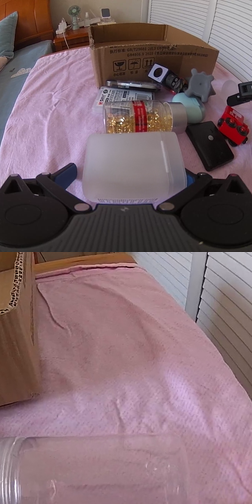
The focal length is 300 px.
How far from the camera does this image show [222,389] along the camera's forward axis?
219 mm

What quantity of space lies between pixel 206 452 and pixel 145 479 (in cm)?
7.8

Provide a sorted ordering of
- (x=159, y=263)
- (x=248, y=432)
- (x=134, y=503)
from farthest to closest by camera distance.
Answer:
(x=159, y=263), (x=248, y=432), (x=134, y=503)

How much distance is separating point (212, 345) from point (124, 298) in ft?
0.339

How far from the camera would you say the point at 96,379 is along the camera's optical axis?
0.733 ft

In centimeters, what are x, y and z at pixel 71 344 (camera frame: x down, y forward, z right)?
(-3.0, 25.6, -4.6)

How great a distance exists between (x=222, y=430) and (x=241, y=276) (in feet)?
1.202

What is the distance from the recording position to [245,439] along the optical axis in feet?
0.601

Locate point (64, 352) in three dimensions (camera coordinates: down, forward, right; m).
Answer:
(-0.022, 0.248, -0.050)

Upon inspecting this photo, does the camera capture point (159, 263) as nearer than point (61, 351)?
No

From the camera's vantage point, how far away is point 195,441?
185 millimetres

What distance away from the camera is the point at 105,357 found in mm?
243

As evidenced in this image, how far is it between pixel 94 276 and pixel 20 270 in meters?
0.165

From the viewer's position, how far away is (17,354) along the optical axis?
173 mm

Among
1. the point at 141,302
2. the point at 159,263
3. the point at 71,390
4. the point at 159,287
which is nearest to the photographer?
the point at 71,390

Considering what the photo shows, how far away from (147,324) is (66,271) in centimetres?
15.8

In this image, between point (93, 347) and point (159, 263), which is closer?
point (93, 347)

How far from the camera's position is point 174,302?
1.043ft

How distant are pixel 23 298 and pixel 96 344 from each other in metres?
0.087

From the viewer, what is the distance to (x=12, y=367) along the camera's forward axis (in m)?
0.178

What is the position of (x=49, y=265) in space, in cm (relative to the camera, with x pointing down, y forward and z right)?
(-16.2, 39.2, -10.2)

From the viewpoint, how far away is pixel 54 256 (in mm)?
1260
